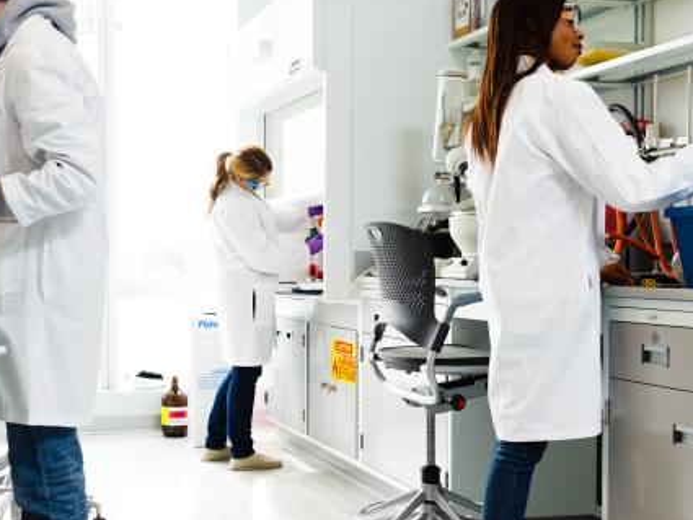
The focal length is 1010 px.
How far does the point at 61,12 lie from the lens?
81.3 inches

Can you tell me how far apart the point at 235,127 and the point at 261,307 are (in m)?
1.58

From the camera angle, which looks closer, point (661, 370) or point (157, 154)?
point (661, 370)

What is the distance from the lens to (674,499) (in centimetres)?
220

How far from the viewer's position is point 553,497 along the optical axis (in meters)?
3.30

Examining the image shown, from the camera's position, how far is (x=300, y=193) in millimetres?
5136

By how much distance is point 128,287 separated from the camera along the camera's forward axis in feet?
18.0

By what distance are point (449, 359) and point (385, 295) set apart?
0.30 meters

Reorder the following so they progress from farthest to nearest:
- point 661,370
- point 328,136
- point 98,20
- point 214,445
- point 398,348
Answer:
point 98,20 → point 214,445 → point 328,136 → point 398,348 → point 661,370

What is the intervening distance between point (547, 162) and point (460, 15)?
6.08ft

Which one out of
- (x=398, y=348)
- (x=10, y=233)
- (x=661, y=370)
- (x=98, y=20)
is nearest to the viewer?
(x=10, y=233)

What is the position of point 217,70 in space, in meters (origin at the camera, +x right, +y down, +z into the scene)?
(-0.73, -1.06, 5.71)

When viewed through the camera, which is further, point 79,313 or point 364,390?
point 364,390

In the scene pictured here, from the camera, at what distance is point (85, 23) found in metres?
5.41

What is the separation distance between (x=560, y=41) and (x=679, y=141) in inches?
36.1

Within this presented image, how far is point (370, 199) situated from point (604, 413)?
173 cm

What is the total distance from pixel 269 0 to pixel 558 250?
376cm

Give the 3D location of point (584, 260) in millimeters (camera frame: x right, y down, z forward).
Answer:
(530, 1, 2292)

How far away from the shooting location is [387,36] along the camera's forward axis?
399 centimetres

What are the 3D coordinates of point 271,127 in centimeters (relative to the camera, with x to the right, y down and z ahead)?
(-42, -74, 567)

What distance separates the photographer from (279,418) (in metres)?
4.87

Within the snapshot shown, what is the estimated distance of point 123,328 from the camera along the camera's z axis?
18.0 ft
